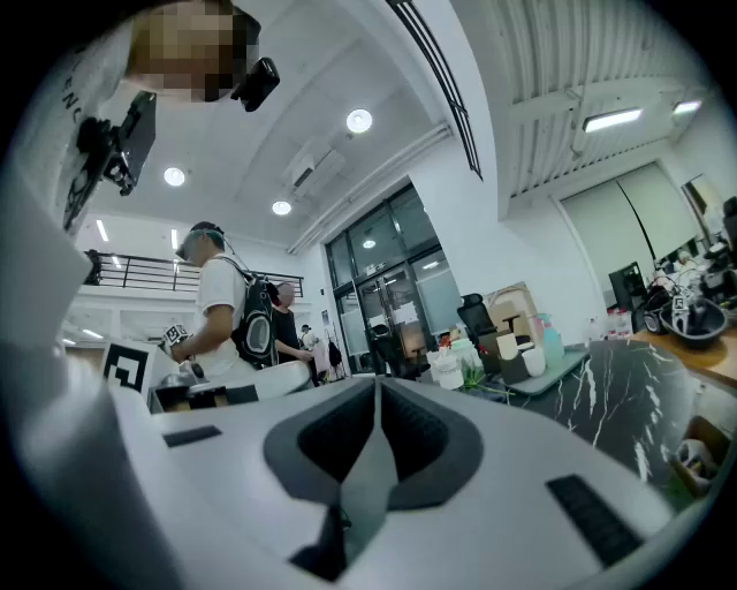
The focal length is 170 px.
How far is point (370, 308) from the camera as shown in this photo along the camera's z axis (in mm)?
4619

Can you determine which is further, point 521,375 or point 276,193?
point 276,193

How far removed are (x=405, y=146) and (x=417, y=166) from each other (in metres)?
0.529

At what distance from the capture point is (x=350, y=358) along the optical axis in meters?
4.799

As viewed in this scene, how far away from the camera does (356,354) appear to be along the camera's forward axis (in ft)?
15.454

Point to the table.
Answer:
[628,386]

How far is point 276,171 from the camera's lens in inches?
134.56

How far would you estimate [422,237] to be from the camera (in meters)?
3.794

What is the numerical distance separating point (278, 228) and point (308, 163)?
2558 millimetres

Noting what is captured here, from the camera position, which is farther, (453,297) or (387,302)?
(387,302)

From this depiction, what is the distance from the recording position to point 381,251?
4496 mm

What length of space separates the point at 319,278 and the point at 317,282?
0.162 meters

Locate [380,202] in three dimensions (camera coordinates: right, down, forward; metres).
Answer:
(0.185, -2.483, 4.402)

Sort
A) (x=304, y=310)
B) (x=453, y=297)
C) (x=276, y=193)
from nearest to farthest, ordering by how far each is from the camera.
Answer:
(x=453, y=297)
(x=276, y=193)
(x=304, y=310)

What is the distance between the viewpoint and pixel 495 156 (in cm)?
135.6

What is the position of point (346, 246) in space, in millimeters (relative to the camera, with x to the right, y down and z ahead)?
(-857, -1466, 5219)

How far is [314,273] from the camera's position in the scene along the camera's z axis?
524.5 centimetres

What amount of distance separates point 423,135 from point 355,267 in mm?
3781
